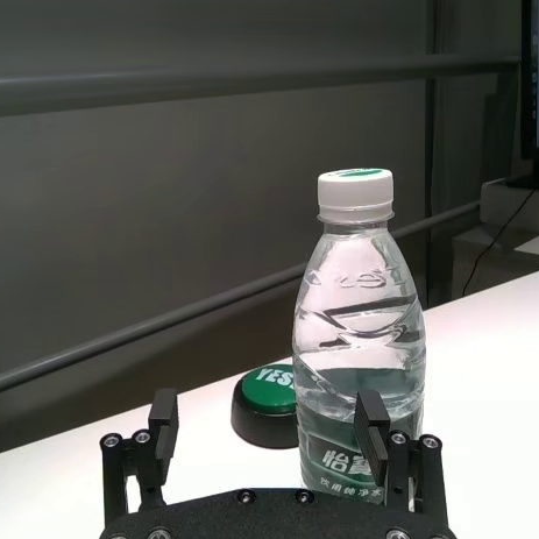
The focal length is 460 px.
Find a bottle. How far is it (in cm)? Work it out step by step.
Position in the image: (360, 338)
Edge pixels: (292, 335), (425, 335)
Span in pixels = 425 - 292 = 133 px
Physical span ≈ 5.9 cm
Distance from the camera = focal length * physical span / span in pixels = 460 * 5.9 / 133 = 20.4 cm
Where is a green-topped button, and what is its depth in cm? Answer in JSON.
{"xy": [269, 402], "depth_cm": 36.9}
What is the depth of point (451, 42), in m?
1.24
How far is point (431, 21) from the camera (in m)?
1.18
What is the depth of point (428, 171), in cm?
132.5
